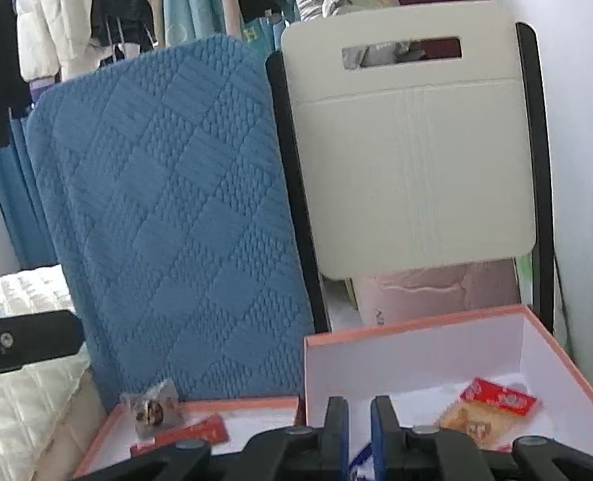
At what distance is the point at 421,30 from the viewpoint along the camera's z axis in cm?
49.1

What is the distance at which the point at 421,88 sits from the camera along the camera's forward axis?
0.510 m

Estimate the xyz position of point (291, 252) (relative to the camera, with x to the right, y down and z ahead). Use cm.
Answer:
(-0.6, 1.3, 55.2)

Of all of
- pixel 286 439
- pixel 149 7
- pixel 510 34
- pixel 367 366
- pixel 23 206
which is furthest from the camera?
pixel 23 206

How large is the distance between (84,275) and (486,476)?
0.607 metres

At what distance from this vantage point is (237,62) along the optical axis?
0.481 meters

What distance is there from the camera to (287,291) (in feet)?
1.844

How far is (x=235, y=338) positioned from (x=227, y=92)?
28.6cm

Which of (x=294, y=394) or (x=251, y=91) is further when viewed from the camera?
(x=294, y=394)

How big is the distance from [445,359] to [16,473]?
0.595 meters

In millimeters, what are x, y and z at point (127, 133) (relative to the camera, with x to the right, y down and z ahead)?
(-190, -122, 522)

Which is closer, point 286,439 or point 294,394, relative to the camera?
point 286,439

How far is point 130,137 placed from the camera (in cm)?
52.2

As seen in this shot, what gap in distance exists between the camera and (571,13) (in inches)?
26.18

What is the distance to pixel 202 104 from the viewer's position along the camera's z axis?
0.502m

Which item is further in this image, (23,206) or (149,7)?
(23,206)

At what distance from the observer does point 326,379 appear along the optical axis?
1.907ft

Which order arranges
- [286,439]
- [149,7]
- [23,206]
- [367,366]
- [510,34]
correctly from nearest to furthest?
[286,439], [510,34], [367,366], [149,7], [23,206]

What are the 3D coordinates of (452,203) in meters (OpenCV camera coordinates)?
(0.176, -0.044, 0.540)

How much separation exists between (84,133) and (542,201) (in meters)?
0.534

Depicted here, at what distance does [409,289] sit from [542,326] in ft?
2.053

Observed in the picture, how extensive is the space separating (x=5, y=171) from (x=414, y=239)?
281.2cm

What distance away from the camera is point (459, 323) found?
57.5cm
